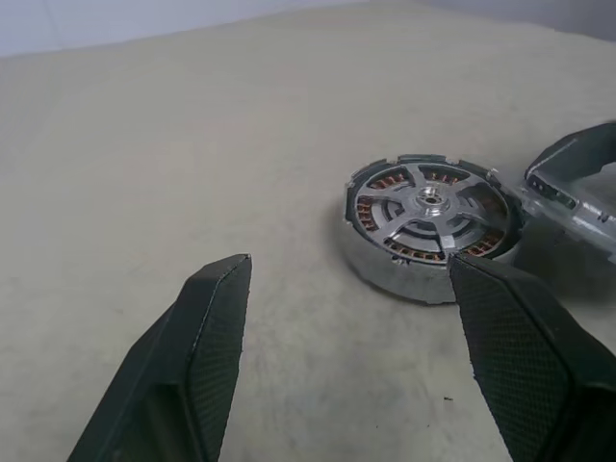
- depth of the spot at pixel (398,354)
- about 154 millimetres
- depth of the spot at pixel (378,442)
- about 129 millimetres
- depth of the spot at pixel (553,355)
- about 61 millimetres
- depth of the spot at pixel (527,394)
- about 67 millimetres
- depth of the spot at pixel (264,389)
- about 144 millimetres
